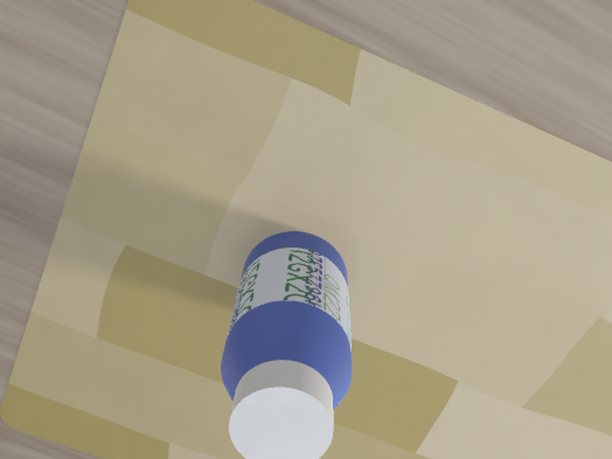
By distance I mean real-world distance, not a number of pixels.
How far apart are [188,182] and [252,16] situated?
0.07 meters

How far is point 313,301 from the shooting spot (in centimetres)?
22.9

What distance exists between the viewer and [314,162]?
264 millimetres

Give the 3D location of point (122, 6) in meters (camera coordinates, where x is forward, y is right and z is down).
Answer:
(0.243, -0.064, -0.077)

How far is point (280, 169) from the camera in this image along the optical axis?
0.27m

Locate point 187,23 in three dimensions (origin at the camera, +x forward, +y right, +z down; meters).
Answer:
(0.244, -0.041, -0.072)

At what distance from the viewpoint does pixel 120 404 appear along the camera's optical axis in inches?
12.33

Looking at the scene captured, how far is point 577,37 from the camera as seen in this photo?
0.796ft

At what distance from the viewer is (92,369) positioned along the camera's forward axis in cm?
30.6

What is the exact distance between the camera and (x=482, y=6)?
9.42 inches

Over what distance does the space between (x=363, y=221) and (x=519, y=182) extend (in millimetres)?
61

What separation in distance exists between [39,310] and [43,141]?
0.243 ft

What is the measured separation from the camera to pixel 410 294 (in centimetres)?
28.6
